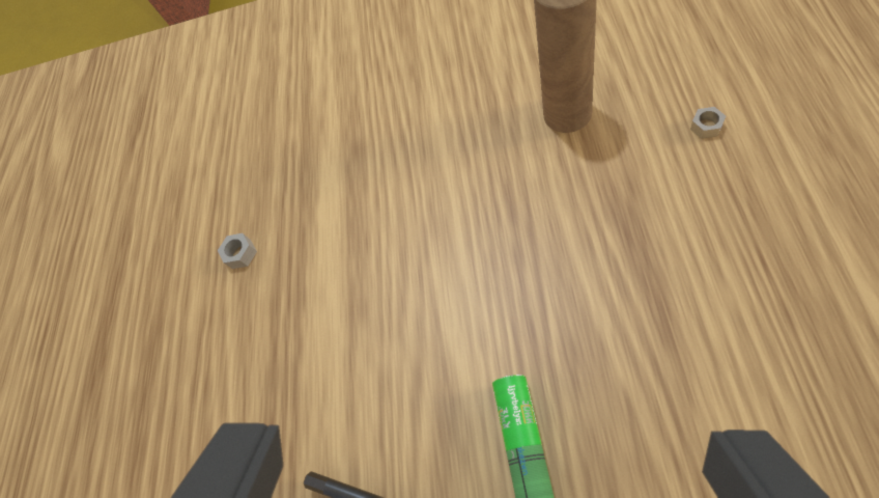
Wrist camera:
Input: Sideways, where's the nut near x=232, y=246 compared to the fingertips?
Output: Left: 12.4 centimetres.
Input: Sideways, where's the cylinder near x=566, y=61 compared to the fingertips?
Output: Right: 4.4 centimetres.
Input: Sideways, where's the nut near x=711, y=116 compared to the fingertips?
Output: Right: 12.0 centimetres.
Input: Sideways, where's the battery near x=521, y=438 compared to the fingertips?
Output: Right: 2.1 centimetres.
